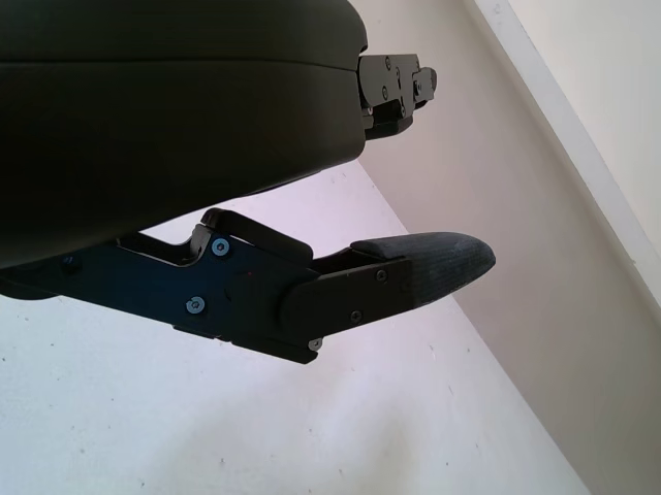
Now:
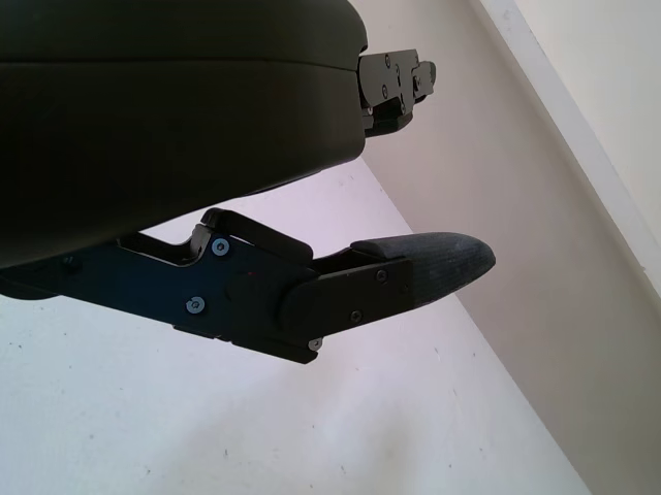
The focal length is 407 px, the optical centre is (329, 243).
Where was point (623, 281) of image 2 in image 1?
[614, 275]
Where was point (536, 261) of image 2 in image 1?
[529, 257]
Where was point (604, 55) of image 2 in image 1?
[595, 50]
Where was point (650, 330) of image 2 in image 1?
[641, 323]
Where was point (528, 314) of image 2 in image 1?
[521, 309]
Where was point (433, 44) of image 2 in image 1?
[424, 40]
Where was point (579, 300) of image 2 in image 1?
[572, 295]
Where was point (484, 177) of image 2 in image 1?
[477, 174]
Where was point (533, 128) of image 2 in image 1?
[525, 124]
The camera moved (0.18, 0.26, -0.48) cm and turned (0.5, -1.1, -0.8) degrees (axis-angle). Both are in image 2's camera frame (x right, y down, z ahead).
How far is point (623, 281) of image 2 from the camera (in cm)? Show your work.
Match in image 1: (614, 275)
Lens distortion: small
With the camera's turn undone = (614, 275) rotated by (-0.5, 1.1, 0.8) degrees = (626, 283)
Disparity in x = 626 − 623 = 3 px, too small to triangulate
Depth by eye ≈ 66.8 cm
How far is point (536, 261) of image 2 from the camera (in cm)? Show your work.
Match in image 1: (529, 257)
Lens distortion: small
With the camera's turn undone = (529, 257) rotated by (-0.5, 1.1, 0.8) degrees = (539, 264)
Disparity in x = 539 − 536 = 3 px, too small to triangulate
Depth by eye ≈ 67.7 cm
